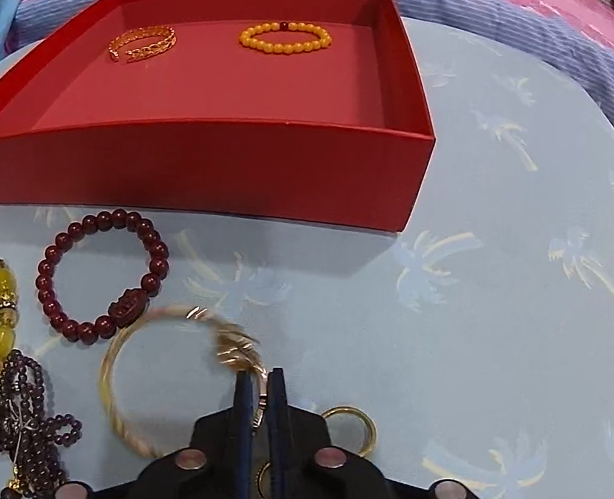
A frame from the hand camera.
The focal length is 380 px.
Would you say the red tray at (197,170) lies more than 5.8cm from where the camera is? yes
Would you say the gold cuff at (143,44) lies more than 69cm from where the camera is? no
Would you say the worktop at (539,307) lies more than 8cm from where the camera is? yes
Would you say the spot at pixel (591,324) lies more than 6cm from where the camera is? yes
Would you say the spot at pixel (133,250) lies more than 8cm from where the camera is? yes
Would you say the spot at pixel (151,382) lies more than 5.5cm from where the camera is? yes
